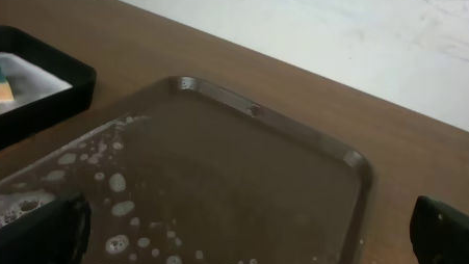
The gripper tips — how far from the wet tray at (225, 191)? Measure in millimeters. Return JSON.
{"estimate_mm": 248}
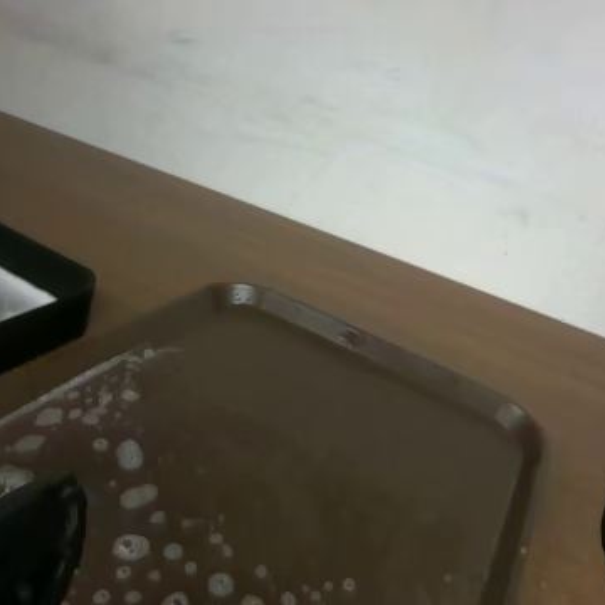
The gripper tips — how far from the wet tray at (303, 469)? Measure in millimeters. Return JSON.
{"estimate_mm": 248}
